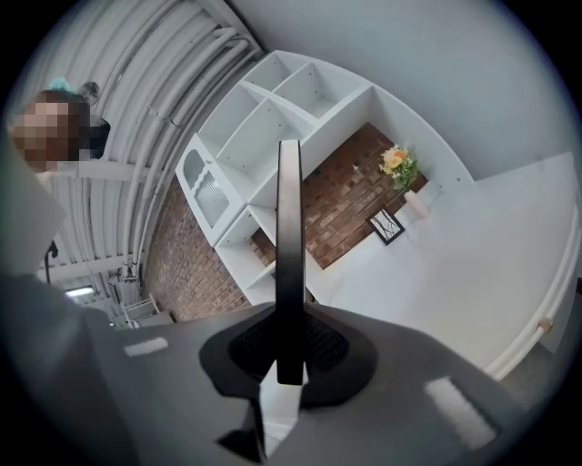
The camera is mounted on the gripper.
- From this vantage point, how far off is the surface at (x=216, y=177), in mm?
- approx. 557 millimeters
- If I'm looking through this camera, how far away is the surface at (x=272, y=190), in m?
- approx. 0.566 meters
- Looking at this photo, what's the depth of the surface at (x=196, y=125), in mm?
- approx. 995 millimeters
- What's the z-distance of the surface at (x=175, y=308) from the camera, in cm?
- approx. 145.4 centimeters
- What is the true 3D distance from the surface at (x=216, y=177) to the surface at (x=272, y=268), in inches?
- approx. 18.6 inches
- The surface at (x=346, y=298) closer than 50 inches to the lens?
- yep
